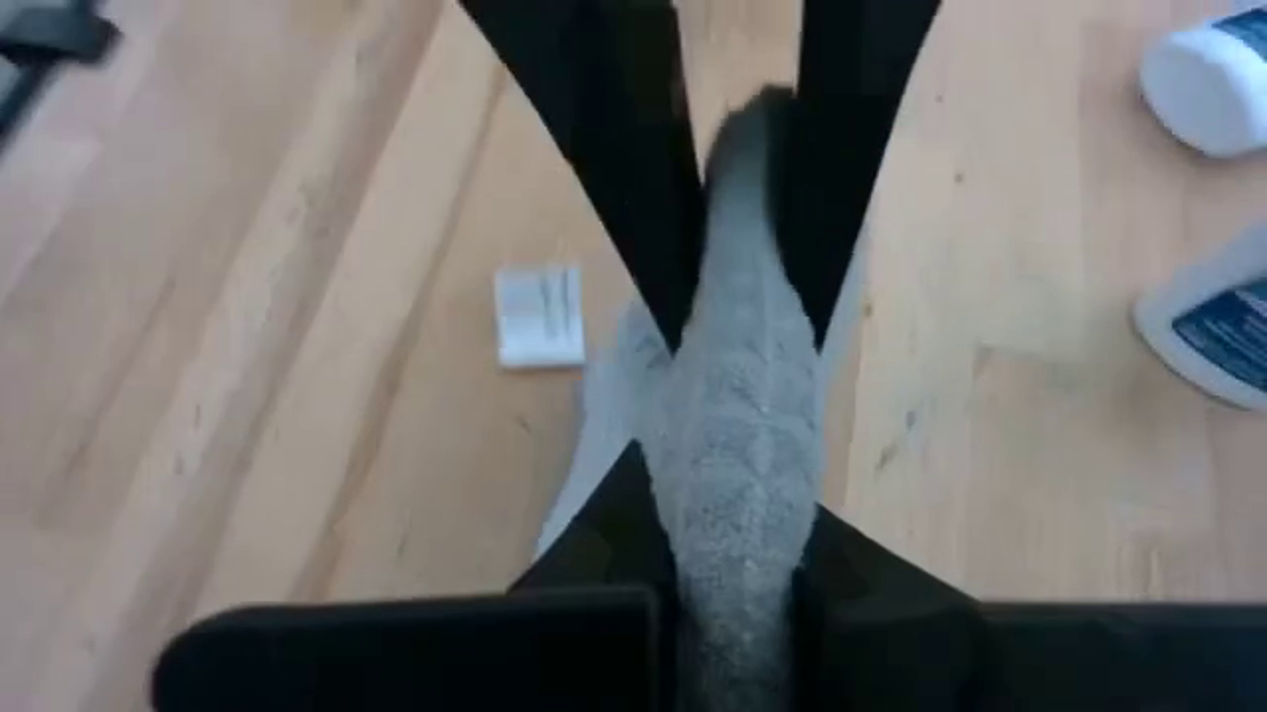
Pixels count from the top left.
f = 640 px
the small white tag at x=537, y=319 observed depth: 26.5cm
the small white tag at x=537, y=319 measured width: 3.5cm
